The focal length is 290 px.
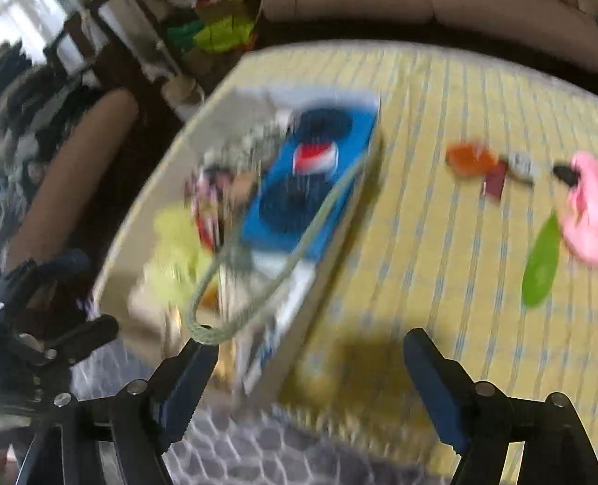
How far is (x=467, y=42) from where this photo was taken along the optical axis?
2.052ft

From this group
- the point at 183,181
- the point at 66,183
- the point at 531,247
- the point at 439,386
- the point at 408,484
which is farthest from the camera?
the point at 66,183

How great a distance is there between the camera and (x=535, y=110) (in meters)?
0.272

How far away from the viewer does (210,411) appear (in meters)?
0.233

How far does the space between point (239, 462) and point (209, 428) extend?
1.76 inches

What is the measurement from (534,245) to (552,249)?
0.073 feet

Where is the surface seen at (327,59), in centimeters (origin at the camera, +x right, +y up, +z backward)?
(4.6, 31.5, -42.0)

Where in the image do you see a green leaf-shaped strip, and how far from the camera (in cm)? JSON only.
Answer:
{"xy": [541, 263], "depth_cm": 19.8}

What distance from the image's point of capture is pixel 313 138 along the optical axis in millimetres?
248

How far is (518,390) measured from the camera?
165 millimetres

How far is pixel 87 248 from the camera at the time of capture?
2.088 ft

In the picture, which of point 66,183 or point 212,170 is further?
point 66,183

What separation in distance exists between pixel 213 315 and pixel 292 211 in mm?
102

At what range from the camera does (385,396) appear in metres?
0.199

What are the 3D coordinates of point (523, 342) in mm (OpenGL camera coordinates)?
(194, -86, -181)

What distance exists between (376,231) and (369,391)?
0.473 ft

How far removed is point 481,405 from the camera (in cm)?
5.9

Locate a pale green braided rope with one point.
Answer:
(303, 244)

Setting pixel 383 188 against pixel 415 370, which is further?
pixel 383 188
